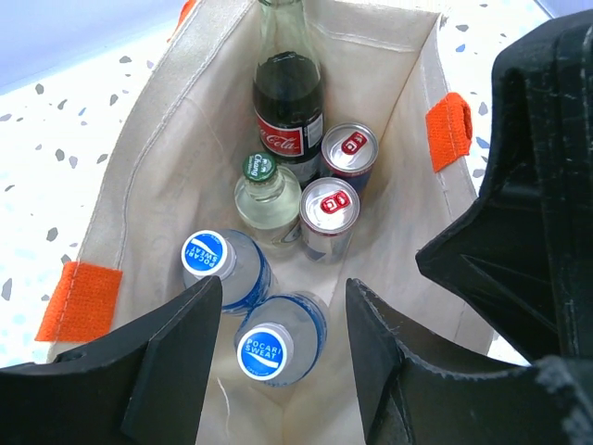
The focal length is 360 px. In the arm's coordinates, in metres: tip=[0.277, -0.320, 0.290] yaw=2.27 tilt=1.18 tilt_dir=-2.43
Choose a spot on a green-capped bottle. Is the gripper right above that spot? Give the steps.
Green-capped bottle: at (269, 189)
Spot straight below the gripper: (295, 311)
Offset right in the picture ≈ -0.023 m
Offset up in the picture ≈ 0.100 m
Picture right, in the arm's axes = (cos(yaw), sin(yaw)) = (cos(2.27), sin(2.27)) = (-0.644, 0.765)
Picture up, in the arm's axes = (-sin(yaw), cos(yaw)) = (-0.765, -0.644)
Move = offset right × picture right + offset up × picture up = -0.023 × (-0.644, 0.765) + 0.100 × (-0.765, -0.644) = (-0.062, -0.082) m
Goal = tip + move = (0.277, -0.320) + (-0.062, -0.082) = (0.215, -0.402) m
Distance to move = √((-0.062)² + (-0.082)²) = 0.103 m
Lined up (within 0.02 m)? 0.103 ≥ 0.02, so no
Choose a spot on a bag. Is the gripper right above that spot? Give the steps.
Bag: at (190, 130)
Spot straight below the gripper: (295, 311)
Offset right in the picture ≈ -0.071 m
Offset up in the picture ≈ 0.120 m
Picture right, in the arm's axes = (cos(yaw), sin(yaw)) = (cos(2.27), sin(2.27)) = (-0.644, 0.765)
Picture up, in the arm's axes = (-sin(yaw), cos(yaw)) = (-0.765, -0.644)
Move = offset right × picture right + offset up × picture up = -0.071 × (-0.644, 0.765) + 0.120 × (-0.765, -0.644) = (-0.046, -0.132) m
Goal = tip + move = (0.277, -0.320) + (-0.046, -0.132) = (0.231, -0.452) m
Distance to move = √((-0.046)² + (-0.132)²) = 0.140 m
Lined up (within 0.02 m)? 0.140 ≥ 0.02, so no
